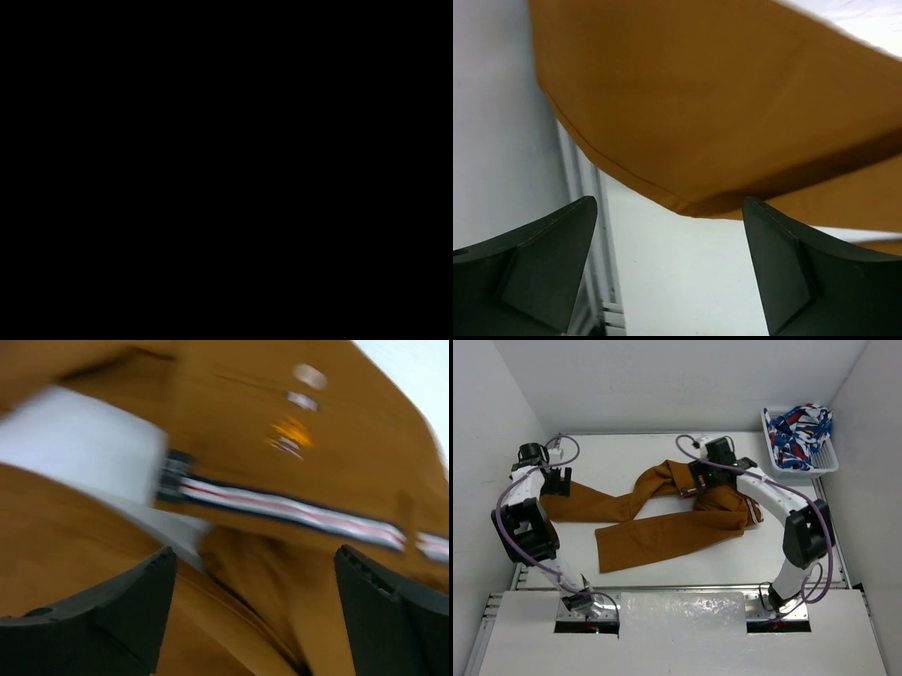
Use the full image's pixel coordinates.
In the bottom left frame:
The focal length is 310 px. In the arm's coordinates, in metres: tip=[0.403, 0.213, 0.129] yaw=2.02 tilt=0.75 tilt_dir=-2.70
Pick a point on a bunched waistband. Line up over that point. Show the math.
Bunched waistband: at (301, 510)
Where the gripper would land: (253, 528)
Gap right in the picture ≈ 0.035 m
Gap up in the picture ≈ 0.012 m
Picture right, in the arm's axes = (cos(yaw), sin(yaw)) = (cos(2.02), sin(2.02)) = (-0.434, 0.901)
Picture up, in the arm's axes = (-sin(yaw), cos(yaw)) = (-0.901, -0.434)
Move = gap right × picture right + gap up × picture up = 0.035 × (-0.434, 0.901) + 0.012 × (-0.901, -0.434) = (-0.026, 0.026) m
Goal = tip + move = (0.403, 0.213) + (-0.026, 0.026) = (0.377, 0.239) m
Distance to move = √((-0.026)² + 0.026²) = 0.037 m
Lined up before the move (within 0.02 m)? 0.037 ≥ 0.02, so no
